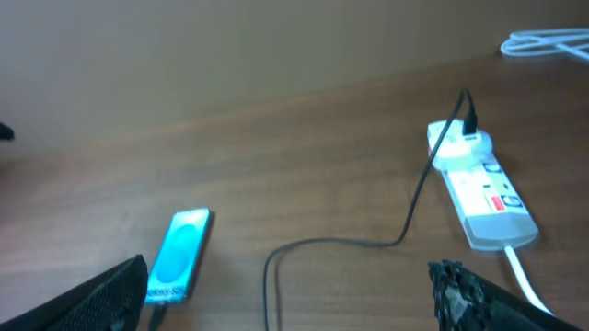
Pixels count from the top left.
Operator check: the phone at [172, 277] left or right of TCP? left
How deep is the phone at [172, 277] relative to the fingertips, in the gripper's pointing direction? 22.7 centimeters
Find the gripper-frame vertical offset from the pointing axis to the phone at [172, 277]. 23.2 centimeters down
